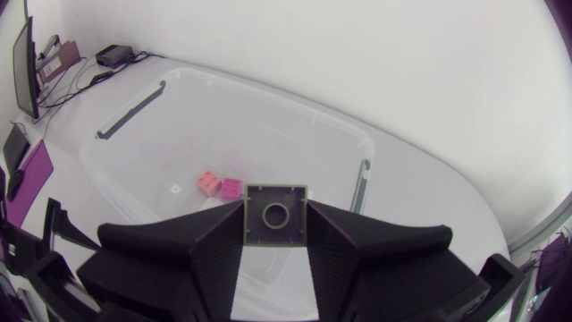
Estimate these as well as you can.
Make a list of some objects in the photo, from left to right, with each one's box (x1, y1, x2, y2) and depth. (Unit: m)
1. clear plastic storage box: [80, 68, 374, 320]; 0.304 m
2. pink toy block: [196, 171, 222, 197]; 0.315 m
3. pink toy block: [221, 178, 242, 200]; 0.314 m

